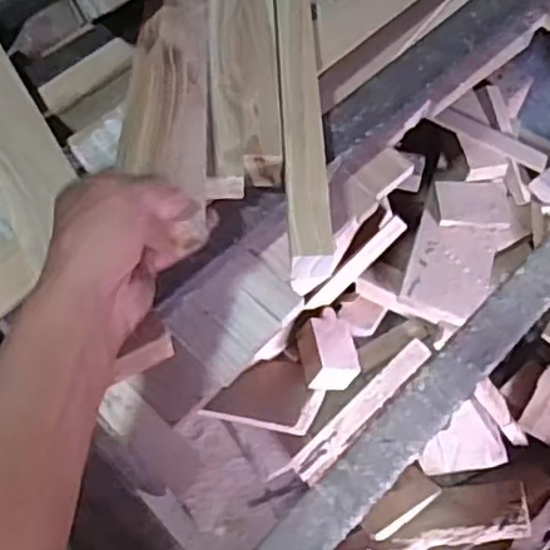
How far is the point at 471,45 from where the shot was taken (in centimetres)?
74.8

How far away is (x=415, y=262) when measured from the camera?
125.1cm

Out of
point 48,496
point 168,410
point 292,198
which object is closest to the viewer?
point 48,496

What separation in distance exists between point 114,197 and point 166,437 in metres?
0.30

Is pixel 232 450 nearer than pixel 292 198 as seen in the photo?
No

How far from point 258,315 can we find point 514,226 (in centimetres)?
78.6

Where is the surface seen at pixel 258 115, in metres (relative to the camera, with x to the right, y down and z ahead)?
(-0.014, -0.135, 0.610)

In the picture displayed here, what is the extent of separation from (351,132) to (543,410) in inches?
30.57

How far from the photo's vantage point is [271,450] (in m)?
1.34

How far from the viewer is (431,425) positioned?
701mm

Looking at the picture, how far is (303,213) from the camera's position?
56.9 centimetres

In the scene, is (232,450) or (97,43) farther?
(232,450)

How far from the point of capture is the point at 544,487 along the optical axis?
1.22 metres

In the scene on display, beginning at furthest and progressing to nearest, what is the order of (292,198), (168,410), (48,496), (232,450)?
(232,450) → (168,410) → (292,198) → (48,496)

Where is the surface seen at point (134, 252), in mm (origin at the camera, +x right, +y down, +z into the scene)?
(-85, -14, 443)

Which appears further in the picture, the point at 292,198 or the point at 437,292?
the point at 437,292

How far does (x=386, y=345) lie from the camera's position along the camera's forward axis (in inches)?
52.21

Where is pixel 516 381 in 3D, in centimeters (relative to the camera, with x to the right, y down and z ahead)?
(42.9, 18.8, 130.1)

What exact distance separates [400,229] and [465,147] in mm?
223

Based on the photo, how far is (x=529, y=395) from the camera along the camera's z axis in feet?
4.17

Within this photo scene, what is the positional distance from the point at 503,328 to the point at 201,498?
812mm

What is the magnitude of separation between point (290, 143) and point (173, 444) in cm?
28.8

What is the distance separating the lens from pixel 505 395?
4.269 ft
